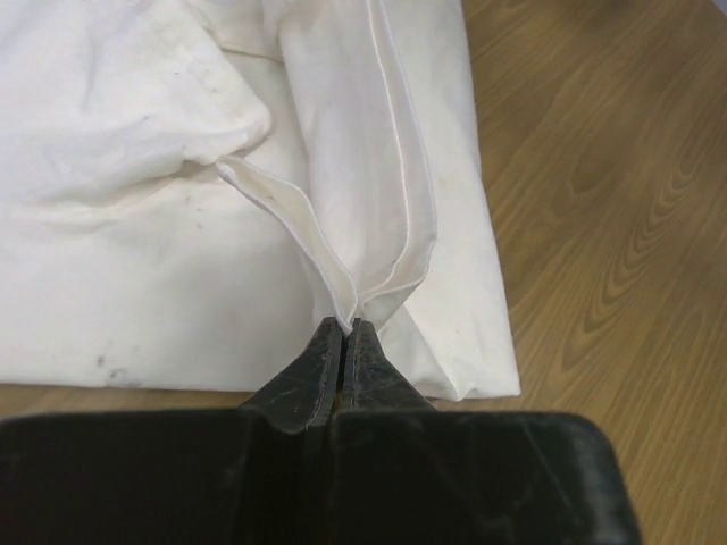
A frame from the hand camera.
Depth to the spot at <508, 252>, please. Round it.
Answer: 30cm.
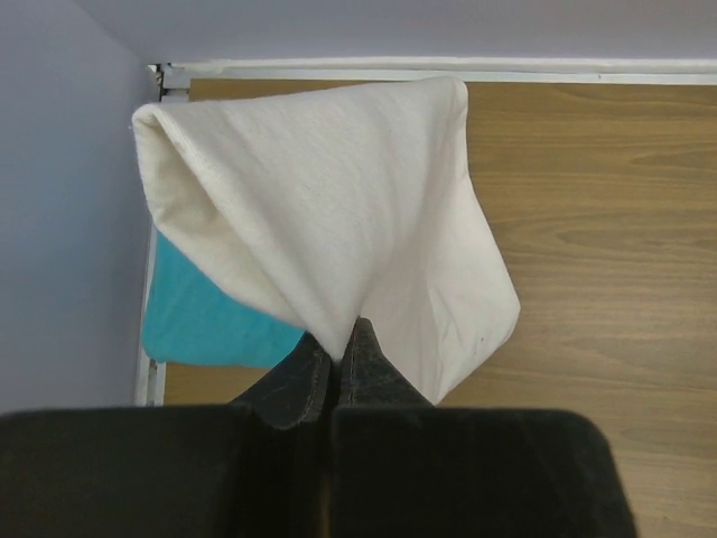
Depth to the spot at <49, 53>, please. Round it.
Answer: 33cm.
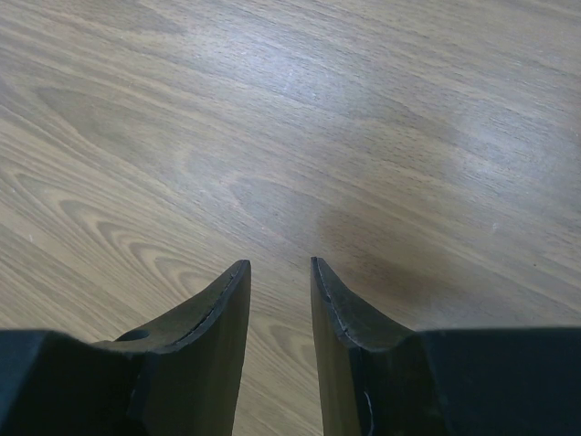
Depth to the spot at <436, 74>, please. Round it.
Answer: 16cm.
